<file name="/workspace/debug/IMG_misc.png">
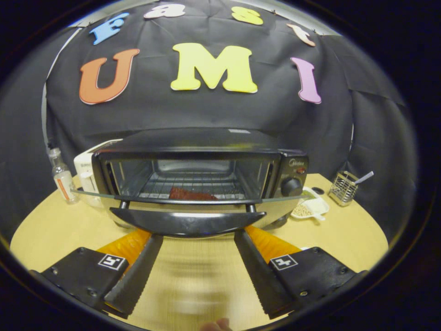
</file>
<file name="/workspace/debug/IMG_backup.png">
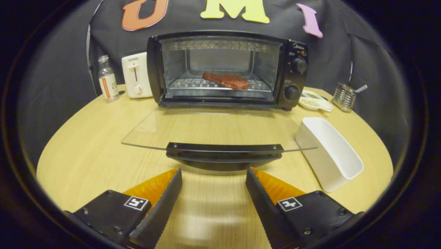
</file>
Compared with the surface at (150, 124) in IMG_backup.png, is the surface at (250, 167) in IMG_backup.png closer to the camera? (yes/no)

Yes

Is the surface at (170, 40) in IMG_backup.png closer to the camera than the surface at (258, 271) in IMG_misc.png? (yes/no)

No

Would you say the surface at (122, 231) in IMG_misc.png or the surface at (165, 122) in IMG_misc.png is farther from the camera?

The surface at (165, 122) in IMG_misc.png

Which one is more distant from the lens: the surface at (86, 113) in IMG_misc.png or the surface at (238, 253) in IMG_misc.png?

The surface at (86, 113) in IMG_misc.png

